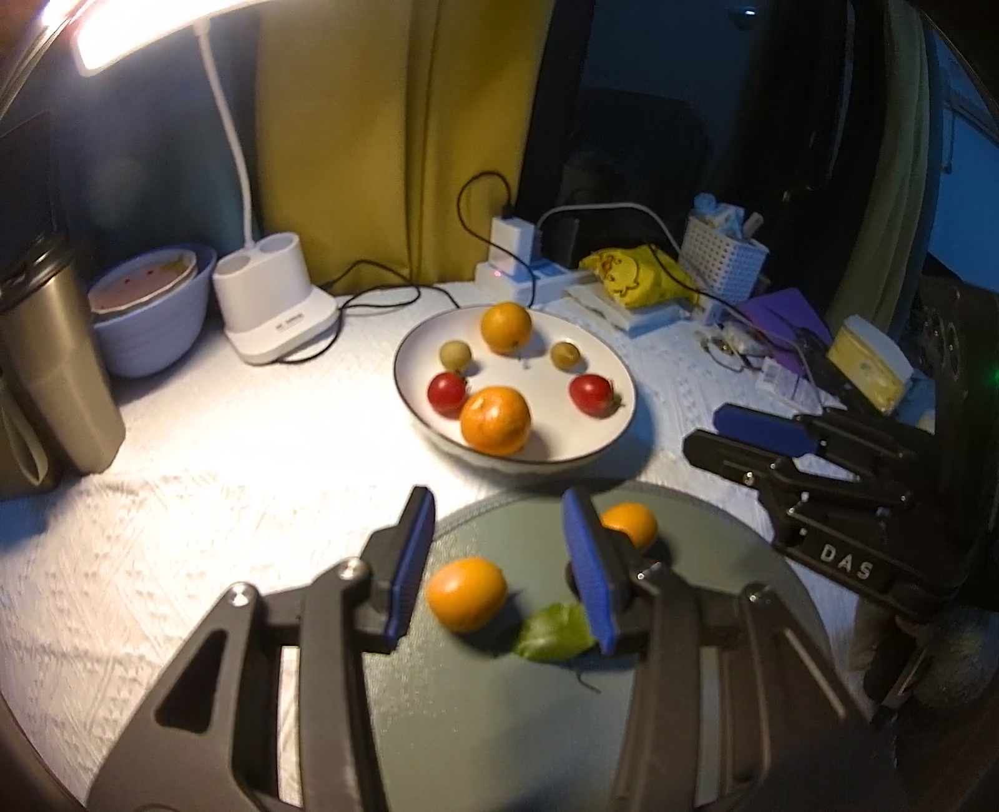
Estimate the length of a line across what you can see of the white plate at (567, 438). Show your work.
Real size ≈ 17.1 cm
Edge pixels: (395, 380), (635, 401)
Apparent size = √((635 − 395)² + (401 − 380)²) = 241 px
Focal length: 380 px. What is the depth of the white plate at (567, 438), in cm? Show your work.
Distance from the camera = focal length × real size ÷ apparent size = 380 × 17.1 ÷ 241 = 27.0 cm
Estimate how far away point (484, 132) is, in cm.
30.2
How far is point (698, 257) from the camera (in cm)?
45.4
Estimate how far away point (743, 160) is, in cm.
58.3
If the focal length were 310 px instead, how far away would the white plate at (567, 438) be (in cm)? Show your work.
Distance from the camera = focal length × real size ÷ apparent size = 310 × 17.1 ÷ 241 = 22.0 cm
